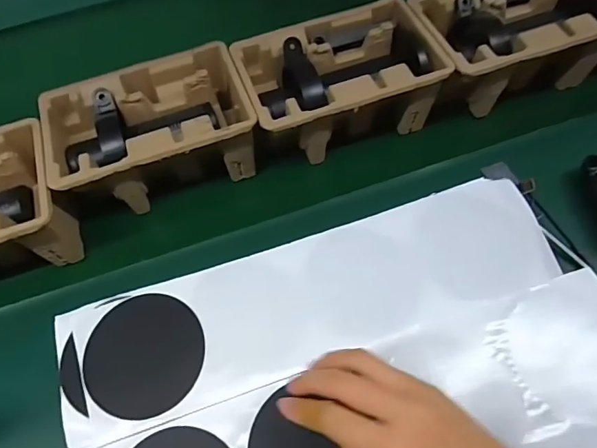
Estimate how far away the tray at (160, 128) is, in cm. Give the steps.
Opposite edges: (45, 169), (252, 106)
Real span ≈ 25.8 cm
Span in the image = sqrt((252 - 45)^2 + (169 - 106)^2) = 216 px
Focal length ≈ 450 px
Depth = focal length * real span / span in the image = 450 * 25.8 / 216 = 53.8 cm
